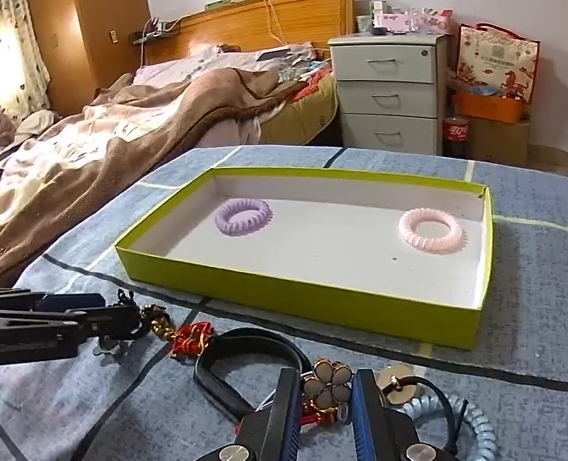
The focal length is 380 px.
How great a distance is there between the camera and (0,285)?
19.84 inches

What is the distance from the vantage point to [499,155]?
4.634 ft

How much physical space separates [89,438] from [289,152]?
1.286 feet

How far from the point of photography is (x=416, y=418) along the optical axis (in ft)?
0.529

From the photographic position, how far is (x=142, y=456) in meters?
0.166

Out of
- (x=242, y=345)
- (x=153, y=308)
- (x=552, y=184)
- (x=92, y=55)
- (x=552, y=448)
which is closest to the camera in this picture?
(x=552, y=448)

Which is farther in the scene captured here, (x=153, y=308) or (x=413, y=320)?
(x=153, y=308)

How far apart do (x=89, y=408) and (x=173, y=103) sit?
130.8cm

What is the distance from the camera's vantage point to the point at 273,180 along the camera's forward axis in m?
0.374

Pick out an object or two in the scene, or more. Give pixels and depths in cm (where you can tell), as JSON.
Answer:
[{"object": "yellow-green tray", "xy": [300, 297], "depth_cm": 22.2}, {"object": "white flower hair tie", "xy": [329, 386]}, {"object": "pink coil ring", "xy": [430, 232]}, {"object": "purple coil ring", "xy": [242, 216]}, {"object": "light-blue coil", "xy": [480, 434], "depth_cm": 14.0}, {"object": "black band", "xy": [239, 360]}]

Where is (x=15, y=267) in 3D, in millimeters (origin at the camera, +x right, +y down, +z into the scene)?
(-467, 43, 536)

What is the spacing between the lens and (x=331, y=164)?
425 mm

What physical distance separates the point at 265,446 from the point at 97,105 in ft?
7.268

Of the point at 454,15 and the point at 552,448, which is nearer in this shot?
the point at 552,448

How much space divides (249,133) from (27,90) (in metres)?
2.234

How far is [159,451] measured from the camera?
0.168 m

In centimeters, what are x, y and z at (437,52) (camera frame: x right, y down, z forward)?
(51.2, -64.7, 115.5)

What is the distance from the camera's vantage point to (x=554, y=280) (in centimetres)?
21.6
